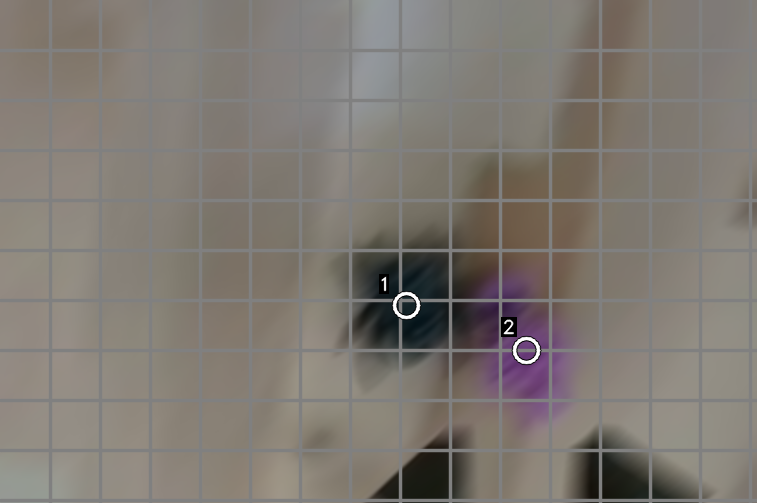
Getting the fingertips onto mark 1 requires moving 2.3 centimeters left, 1.1 centimeters up and 5.4 centimeters forward.
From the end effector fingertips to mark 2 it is 5.4 centimeters.
